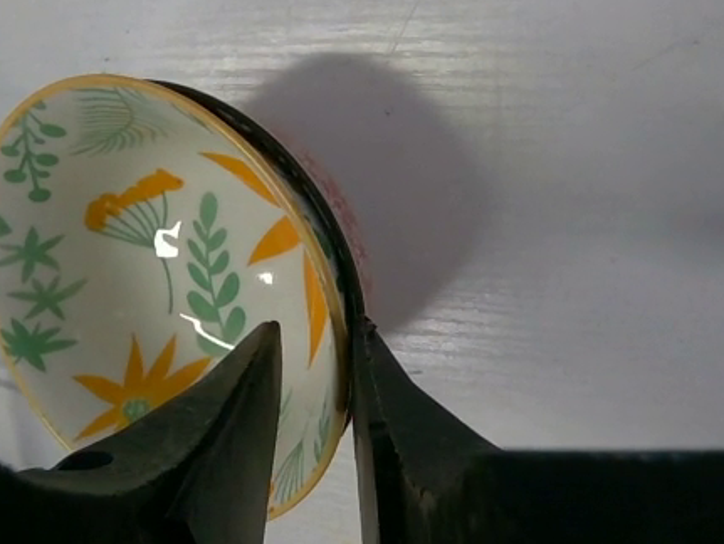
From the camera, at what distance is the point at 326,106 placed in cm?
19.9

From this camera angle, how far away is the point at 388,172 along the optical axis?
198 millimetres

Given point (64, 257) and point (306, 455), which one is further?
point (64, 257)

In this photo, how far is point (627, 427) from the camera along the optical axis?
7.71 inches

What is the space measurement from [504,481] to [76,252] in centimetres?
19.2

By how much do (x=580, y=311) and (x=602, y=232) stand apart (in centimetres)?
2.4

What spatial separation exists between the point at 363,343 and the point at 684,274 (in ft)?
0.325

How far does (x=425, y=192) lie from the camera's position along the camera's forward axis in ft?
0.643

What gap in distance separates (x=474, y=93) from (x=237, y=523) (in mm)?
128

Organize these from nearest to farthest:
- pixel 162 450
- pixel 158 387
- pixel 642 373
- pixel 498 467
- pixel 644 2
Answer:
pixel 498 467
pixel 162 450
pixel 644 2
pixel 642 373
pixel 158 387

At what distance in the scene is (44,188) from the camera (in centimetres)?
18.4

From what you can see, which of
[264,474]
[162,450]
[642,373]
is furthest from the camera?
[642,373]

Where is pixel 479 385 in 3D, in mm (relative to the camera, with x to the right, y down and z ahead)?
(37, 35, 209)

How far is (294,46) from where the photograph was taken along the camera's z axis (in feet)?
0.645

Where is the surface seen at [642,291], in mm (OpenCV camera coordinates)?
(76, 5, 182)

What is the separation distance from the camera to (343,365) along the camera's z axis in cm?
14.8

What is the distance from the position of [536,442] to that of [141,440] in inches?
6.02

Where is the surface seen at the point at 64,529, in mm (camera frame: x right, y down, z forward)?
(-21, 18, 45)

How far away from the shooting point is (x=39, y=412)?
7.65 inches

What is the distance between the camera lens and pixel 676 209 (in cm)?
17.3

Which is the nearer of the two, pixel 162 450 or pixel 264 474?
pixel 162 450

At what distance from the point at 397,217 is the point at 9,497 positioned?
6.60 inches
